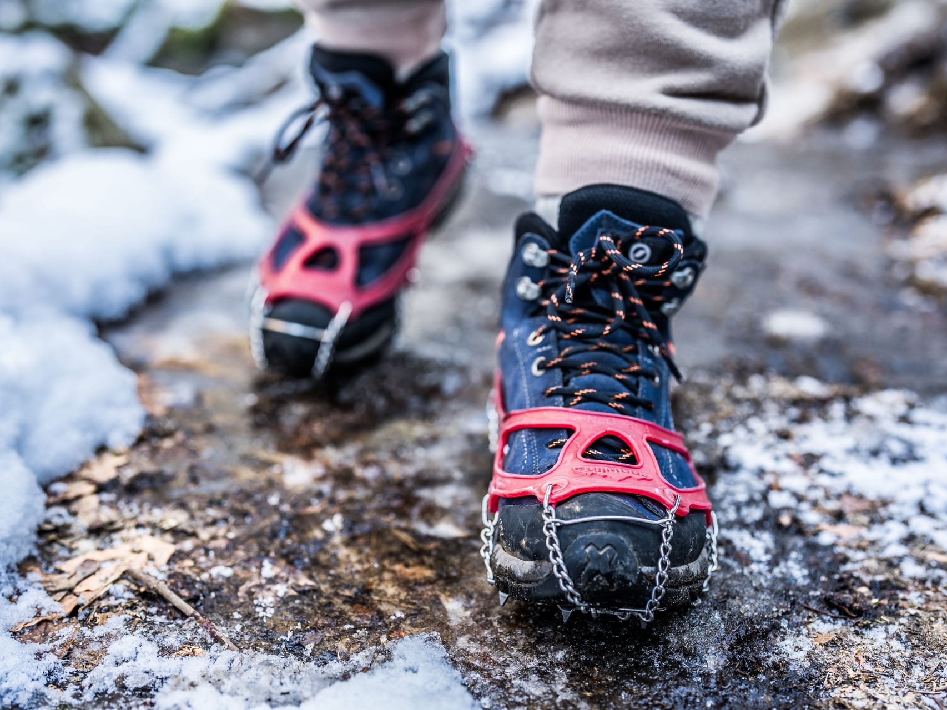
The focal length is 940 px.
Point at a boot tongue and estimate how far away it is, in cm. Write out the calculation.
Pixel: (643, 249)
Endpoints: (597, 411), (622, 187)
Apparent size = √((622 - 597)² + (411 - 187)²) = 225 px
Actual size ≈ 12.2 cm
Distance = focal length · actual size / apparent size = 940 · 12.2 / 225 = 51.0 cm
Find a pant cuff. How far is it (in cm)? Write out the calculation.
Pixel: (628, 153)
Endpoints: (540, 138), (717, 166)
Apparent size = √((717 - 540)² + (166 - 138)²) = 179 px
Actual size ≈ 9.9 cm
Distance = focal length · actual size / apparent size = 940 · 9.9 / 179 = 52.0 cm
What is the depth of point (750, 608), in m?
0.474
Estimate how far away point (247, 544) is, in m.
0.509
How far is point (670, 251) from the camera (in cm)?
51.2
